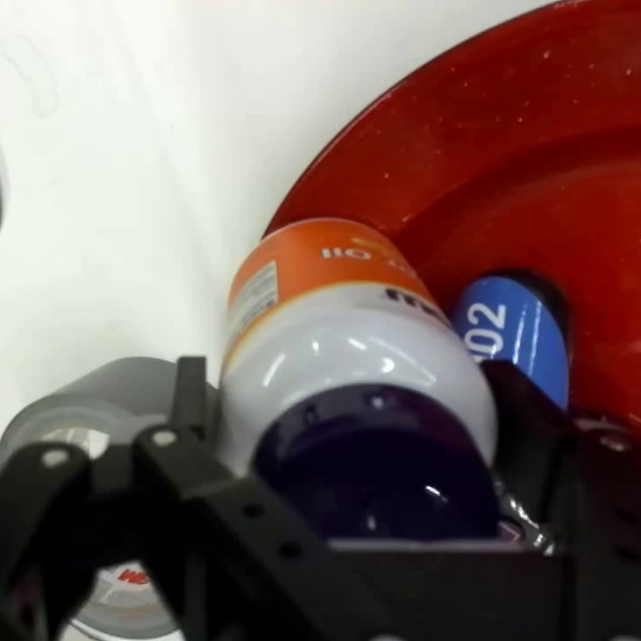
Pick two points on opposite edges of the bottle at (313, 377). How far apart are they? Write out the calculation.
Physical size ≈ 5.8 cm
Endpoints: (221, 376), (486, 381)
Apparent size = √((486 − 221)² + (381 − 376)²) = 265 px
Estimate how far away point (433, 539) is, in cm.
12.3
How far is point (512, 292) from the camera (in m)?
0.19
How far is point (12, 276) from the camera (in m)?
0.31
